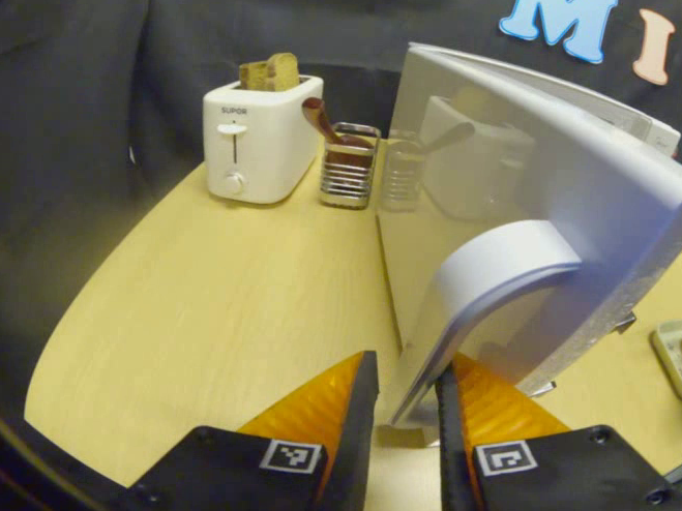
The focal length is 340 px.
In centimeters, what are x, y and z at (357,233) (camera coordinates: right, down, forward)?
(2.1, -3.2, 42.3)

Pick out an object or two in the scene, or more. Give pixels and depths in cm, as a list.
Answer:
- plate [670,346]: 26.3 cm
- white toaster [259,139]: 38.1 cm
- metal utensil rack [349,164]: 43.1 cm

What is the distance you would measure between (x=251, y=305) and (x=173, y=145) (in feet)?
2.105

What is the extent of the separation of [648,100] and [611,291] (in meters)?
1.183

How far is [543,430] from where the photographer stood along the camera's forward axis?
0.073 metres

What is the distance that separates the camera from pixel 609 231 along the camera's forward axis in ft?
0.201

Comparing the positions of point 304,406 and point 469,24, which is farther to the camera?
point 469,24

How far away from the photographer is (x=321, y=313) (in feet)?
1.040

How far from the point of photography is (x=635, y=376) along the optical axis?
0.789 feet

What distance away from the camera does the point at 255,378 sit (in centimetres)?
25.4

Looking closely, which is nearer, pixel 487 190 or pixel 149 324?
pixel 487 190

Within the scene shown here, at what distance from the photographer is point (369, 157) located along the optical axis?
0.421 metres

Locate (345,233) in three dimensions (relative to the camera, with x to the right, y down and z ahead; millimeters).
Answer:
(5, -32, 422)

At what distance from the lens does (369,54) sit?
612 mm

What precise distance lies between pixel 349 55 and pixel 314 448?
2.549 ft

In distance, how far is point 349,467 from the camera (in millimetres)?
71

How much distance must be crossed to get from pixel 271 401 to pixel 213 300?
13.0 cm

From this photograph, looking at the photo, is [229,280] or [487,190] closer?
[487,190]
